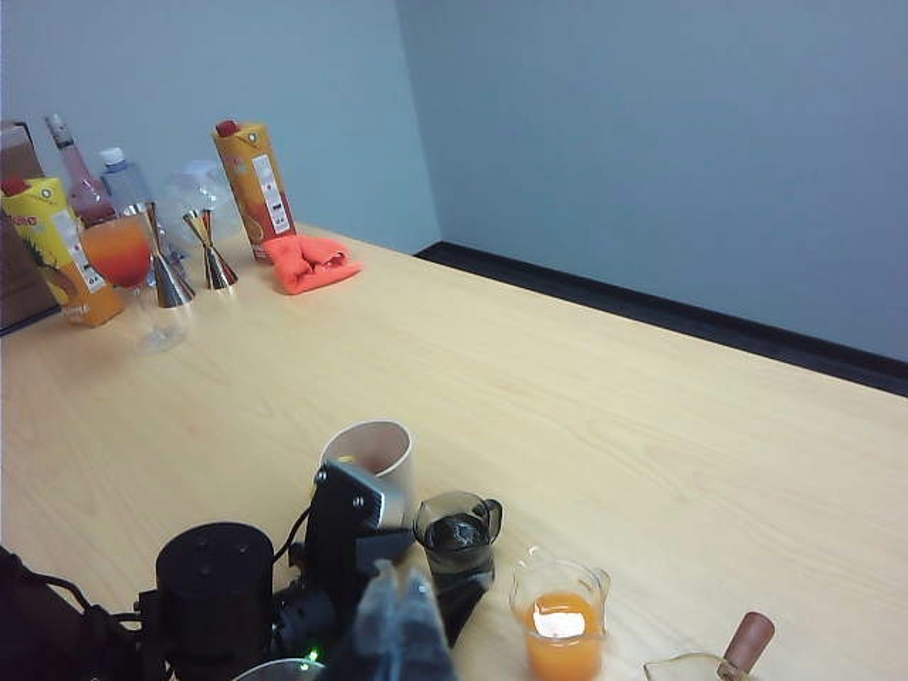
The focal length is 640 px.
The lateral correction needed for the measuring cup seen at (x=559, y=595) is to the right.
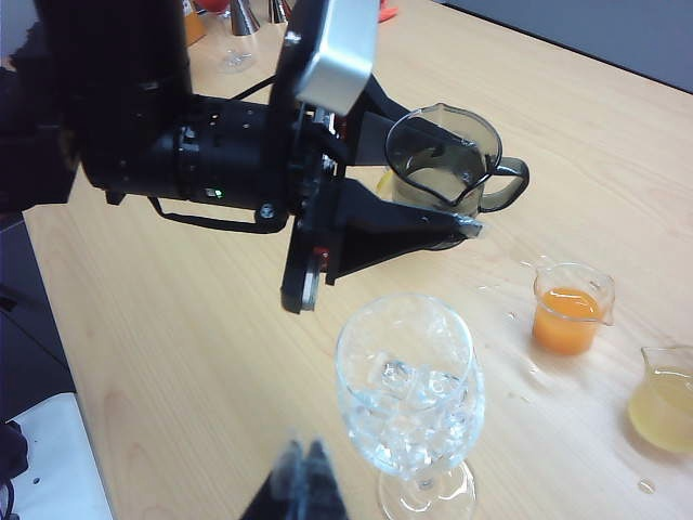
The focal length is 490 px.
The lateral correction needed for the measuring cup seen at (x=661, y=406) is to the right.
